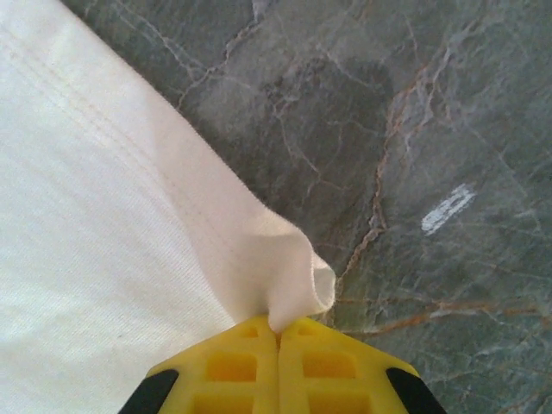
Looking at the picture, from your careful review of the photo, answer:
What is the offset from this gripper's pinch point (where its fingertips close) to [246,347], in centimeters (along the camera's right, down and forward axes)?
(-0.8, -0.5, -2.1)

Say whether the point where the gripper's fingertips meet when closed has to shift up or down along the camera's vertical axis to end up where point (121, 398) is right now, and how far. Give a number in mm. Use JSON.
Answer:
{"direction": "down", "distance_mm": 27}

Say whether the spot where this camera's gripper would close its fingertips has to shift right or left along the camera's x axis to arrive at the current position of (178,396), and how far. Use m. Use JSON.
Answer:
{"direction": "left", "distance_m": 0.017}

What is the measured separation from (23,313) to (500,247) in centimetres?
13.3

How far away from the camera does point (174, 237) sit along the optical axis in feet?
0.289

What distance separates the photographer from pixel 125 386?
0.104 m

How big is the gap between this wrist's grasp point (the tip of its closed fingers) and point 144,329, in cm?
4.0

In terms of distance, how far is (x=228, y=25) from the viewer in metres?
0.075

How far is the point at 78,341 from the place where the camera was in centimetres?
10.1

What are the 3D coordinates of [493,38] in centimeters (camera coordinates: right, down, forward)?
(4.5, -3.5, 7.0)

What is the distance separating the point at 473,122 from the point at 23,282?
4.99 inches

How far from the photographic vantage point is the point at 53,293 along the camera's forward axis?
0.098 meters

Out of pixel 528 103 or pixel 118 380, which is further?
pixel 118 380

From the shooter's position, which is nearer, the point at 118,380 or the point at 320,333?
the point at 320,333

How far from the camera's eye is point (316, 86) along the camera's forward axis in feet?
0.251

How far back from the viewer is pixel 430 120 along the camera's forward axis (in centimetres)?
7.5

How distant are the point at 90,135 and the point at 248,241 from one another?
0.154 ft

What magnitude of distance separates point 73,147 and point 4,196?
27 mm

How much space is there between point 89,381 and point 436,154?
4.74 inches

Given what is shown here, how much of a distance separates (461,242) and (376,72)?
4.6 cm

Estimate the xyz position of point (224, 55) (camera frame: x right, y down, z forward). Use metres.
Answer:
(-0.013, -0.034, 0.077)

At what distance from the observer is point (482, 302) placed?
85mm

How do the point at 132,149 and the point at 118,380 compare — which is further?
the point at 118,380

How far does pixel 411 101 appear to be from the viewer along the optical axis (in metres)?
0.075

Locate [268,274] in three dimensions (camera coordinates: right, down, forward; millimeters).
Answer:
(-3, 18, 86)
